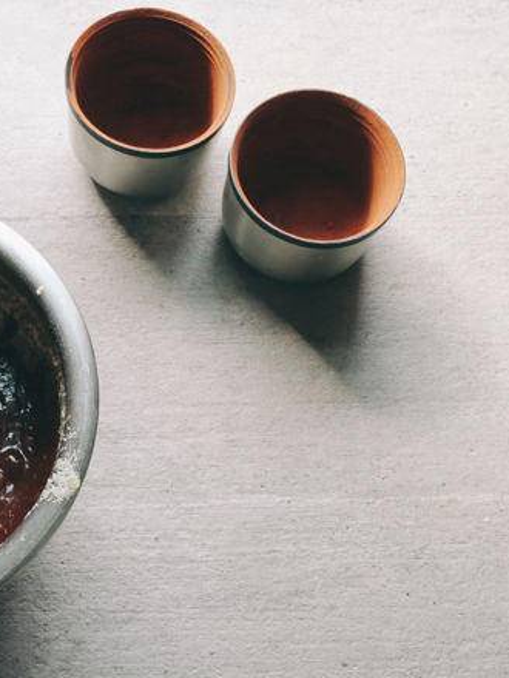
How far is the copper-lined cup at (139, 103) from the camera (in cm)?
76.1
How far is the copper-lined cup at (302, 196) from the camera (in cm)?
75.8
